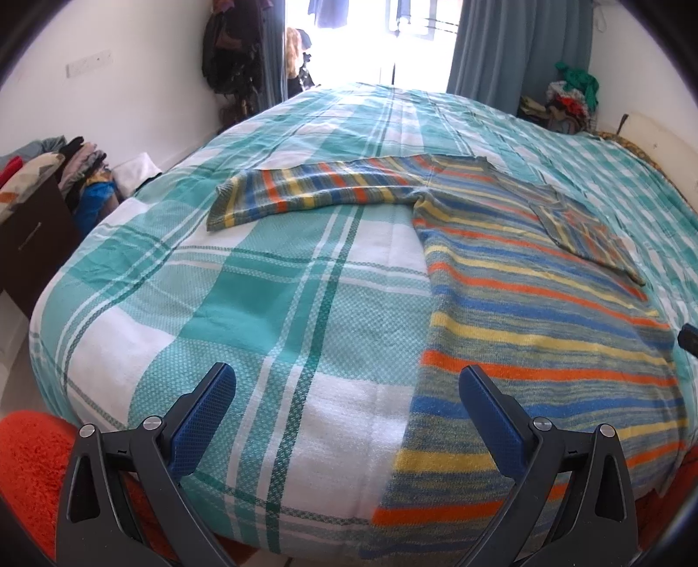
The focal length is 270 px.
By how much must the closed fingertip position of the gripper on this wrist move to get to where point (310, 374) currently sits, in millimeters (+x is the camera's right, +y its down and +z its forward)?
(-18, 10, 5)

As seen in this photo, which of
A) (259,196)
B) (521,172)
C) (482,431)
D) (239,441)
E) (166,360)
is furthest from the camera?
(521,172)

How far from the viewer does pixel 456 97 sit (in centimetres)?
113.0

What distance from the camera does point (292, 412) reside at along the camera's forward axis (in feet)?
0.39

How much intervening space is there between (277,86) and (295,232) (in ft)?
8.25

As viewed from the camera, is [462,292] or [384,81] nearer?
[462,292]

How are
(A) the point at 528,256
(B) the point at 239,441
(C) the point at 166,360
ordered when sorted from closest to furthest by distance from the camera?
(B) the point at 239,441 < (C) the point at 166,360 < (A) the point at 528,256

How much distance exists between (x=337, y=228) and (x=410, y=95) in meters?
1.10

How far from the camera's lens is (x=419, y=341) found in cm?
15.5

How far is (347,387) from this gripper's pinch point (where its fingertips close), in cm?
1.5

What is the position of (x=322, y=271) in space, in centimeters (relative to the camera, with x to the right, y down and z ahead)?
(-1.7, -1.4, 19.9)

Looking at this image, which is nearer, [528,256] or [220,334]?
[220,334]

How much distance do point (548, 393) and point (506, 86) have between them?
96.06 inches

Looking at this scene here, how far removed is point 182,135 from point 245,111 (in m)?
0.60

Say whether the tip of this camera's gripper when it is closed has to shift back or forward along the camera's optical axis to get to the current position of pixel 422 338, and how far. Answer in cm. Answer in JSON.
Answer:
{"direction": "forward", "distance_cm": 2.6}

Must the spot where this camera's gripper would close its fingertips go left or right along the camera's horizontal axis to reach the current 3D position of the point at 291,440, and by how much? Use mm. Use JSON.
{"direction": "left", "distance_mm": 25}

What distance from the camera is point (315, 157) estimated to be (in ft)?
1.21

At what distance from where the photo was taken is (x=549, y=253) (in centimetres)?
23.2

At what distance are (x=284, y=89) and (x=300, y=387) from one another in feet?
9.20

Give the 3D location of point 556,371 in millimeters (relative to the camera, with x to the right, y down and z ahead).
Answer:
(140, 54, 131)

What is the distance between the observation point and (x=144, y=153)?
1144 millimetres

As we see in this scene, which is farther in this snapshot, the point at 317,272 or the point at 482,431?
the point at 317,272

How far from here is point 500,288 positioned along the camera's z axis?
7.38 inches

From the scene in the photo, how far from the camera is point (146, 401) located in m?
0.11

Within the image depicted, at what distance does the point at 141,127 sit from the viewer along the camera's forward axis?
3.677ft

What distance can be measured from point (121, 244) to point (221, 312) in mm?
169

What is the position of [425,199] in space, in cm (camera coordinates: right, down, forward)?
(8.7, -9.8, 27.3)
